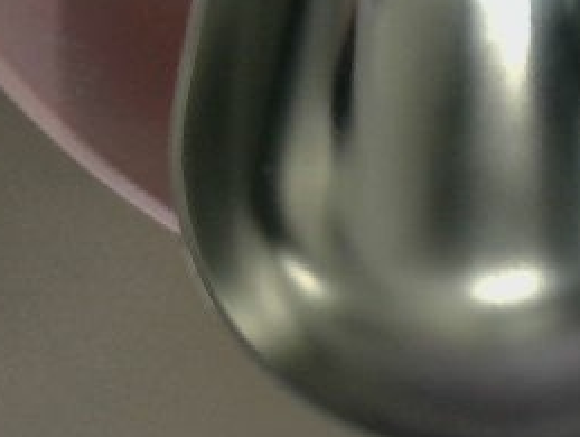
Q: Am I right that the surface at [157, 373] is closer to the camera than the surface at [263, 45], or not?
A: No
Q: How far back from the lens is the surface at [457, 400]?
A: 0.13 meters
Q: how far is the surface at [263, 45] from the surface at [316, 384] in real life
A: 0.05 meters
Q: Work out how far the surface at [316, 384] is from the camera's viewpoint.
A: 0.14 meters
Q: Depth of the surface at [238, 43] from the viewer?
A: 0.15 meters
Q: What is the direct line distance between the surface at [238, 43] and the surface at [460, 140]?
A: 0.03 meters
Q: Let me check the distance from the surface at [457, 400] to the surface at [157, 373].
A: 0.20 meters
